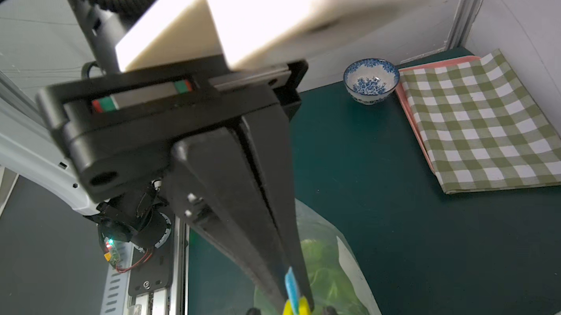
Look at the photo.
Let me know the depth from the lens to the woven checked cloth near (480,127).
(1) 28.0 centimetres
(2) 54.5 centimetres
(2) 54.5 centimetres
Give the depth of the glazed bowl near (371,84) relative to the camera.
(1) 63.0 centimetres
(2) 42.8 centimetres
(1) 63.0 centimetres
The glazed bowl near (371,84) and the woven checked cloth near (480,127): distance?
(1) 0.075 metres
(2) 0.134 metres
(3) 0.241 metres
(3) 0.241 metres
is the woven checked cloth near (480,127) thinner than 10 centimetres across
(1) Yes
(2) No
(2) No
